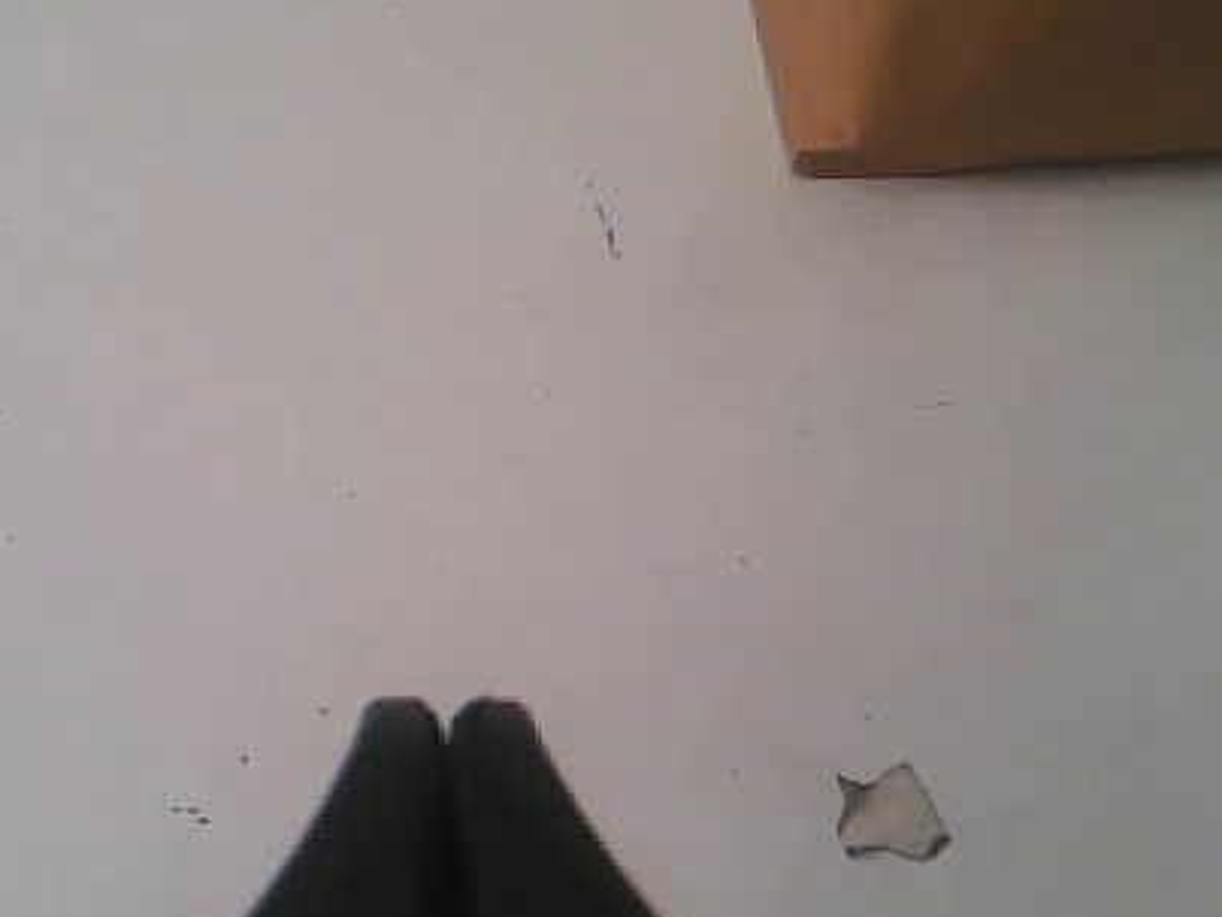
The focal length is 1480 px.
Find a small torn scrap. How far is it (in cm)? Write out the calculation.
Location: (890, 812)
Endpoints: (842, 812), (939, 812)
Size in the image = 939 - 842 = 97 px
True size: about 1.9 cm
Depth = focal length * true size / size in the image = 1480 * 1.9 / 97 = 29.0 cm
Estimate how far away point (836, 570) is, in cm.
34.5
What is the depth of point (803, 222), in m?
0.45
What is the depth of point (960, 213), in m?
0.45
